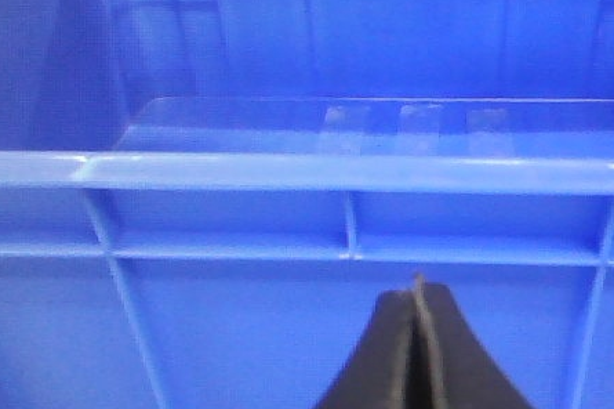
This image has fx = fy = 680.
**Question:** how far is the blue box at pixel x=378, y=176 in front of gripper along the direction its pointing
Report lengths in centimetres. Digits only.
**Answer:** 5.9

